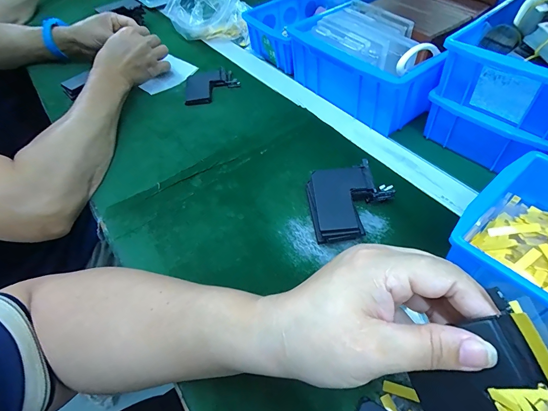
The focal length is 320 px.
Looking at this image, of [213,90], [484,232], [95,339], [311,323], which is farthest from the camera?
[213,90]

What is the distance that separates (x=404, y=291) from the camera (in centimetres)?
15.1

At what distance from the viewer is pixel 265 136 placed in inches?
16.39

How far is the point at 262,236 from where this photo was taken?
1.069 ft

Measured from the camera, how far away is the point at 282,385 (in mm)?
240

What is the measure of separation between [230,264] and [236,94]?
0.30 meters

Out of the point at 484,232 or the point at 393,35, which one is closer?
the point at 484,232

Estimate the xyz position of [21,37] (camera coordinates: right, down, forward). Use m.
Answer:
(-0.452, -0.301, 0.571)

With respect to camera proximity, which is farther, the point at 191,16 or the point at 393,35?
the point at 191,16

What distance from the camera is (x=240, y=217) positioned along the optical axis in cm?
34.1

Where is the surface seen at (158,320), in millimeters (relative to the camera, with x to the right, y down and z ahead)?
(-72, 72, 202)

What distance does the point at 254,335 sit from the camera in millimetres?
170

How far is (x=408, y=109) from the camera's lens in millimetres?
386

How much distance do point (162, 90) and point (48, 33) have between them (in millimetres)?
266

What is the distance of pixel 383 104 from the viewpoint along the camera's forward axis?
0.37 meters

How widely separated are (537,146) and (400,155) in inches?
5.12

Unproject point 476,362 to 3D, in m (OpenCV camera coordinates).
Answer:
(0.090, 0.070, 0.141)

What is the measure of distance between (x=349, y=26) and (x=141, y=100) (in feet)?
1.11

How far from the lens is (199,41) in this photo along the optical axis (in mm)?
602

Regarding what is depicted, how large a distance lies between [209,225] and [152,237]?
6.0 centimetres

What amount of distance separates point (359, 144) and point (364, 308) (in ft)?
0.94

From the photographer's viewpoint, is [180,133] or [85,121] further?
[180,133]

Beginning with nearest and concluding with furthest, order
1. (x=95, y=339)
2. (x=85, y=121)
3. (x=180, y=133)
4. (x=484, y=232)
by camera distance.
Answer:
1. (x=95, y=339)
2. (x=484, y=232)
3. (x=85, y=121)
4. (x=180, y=133)
